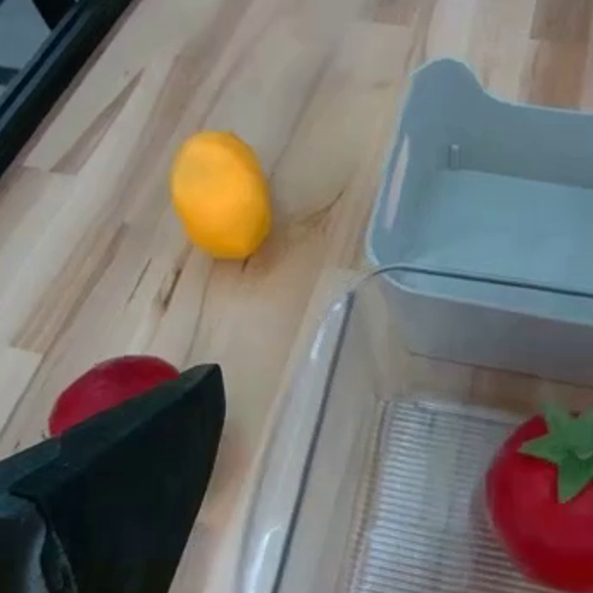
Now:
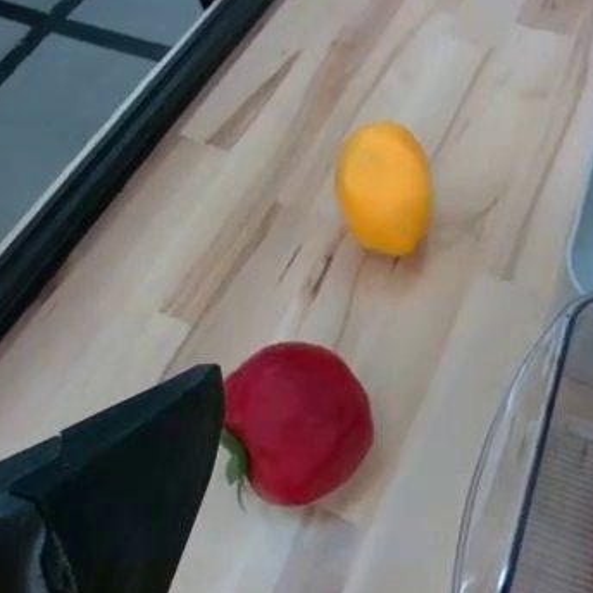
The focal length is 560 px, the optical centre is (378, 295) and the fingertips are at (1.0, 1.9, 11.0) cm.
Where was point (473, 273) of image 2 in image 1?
[319, 266]
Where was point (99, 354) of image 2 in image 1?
out of view
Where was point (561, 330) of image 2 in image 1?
[342, 307]
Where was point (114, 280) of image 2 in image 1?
out of view
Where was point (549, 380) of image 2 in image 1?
[329, 356]
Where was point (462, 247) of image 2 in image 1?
[309, 242]
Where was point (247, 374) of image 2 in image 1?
[71, 394]
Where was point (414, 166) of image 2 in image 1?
[243, 172]
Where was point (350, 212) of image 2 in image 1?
[187, 223]
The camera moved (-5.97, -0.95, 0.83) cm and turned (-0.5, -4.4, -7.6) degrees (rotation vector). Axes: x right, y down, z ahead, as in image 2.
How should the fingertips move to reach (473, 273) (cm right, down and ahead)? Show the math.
Match in image 1: (319, 266)
Lens distortion: small
Corrected for the turn = (319, 266) rotated by (0.5, 4.4, 7.6) degrees = (367, 257)
Shift in x = 367 - 473 = -106 px
Pixels from centre = 367 - 378 = -11 px
Depth = (focal length * move right - pixels from centre * move ahead) / shift = (560 * (-5.97) - (-11) * 0.83) / (-106) = (-3343.2 - (-9.13)) / (-106) = -3334.07 / (-106) = 31.5 cm
Right of the camera = (x - centre x) * depth / focal length = (473 - 378) * 31.5 / 560 = 5.3 cm
Down from the camera = (y - centre y) * depth / focal length = (273 - 295) * 31.5 / 560 = -1.2 cm
From the fingertips = (right, down, depth) - fingertips = (5.3, -1.2, 31.5) - (1.0, 1.9, 11.0) = (4.3, -3.1, 20.5) cm
Between the fingers? no
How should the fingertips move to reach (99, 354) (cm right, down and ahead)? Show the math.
Match in image 1: out of view, so can't triangulate
Depth ≈ 30.1 cm
Right of the camera = (x - centre x) * depth / focal length = (99 - 378) * 30.1 / 560 = -15.0 cm
Down from the camera = (y - centre y) * depth / focal length = (354 - 295) * 30.1 / 560 = 3.2 cm
From the fingertips = (right, down, depth) - fingertips = (-15.0, 3.2, 30.1) - (1.0, 1.9, 11.0) = (-16.0, 1.3, 19.1) cm
Between the fingers? no
